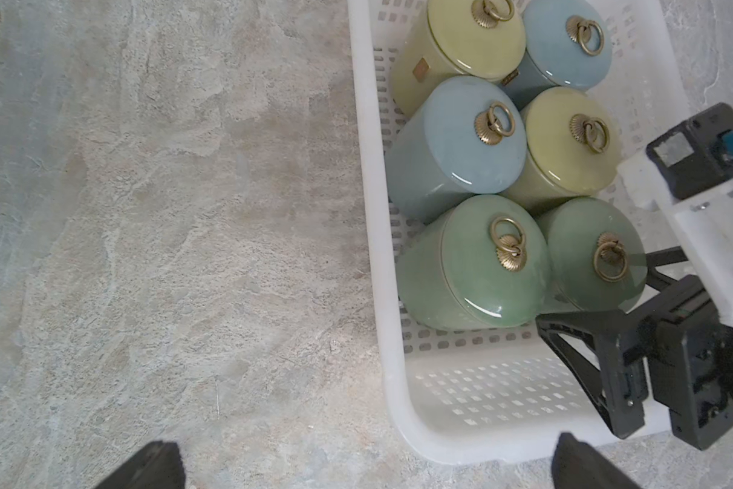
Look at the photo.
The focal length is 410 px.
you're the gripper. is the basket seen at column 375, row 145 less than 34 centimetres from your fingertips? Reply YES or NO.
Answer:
YES.
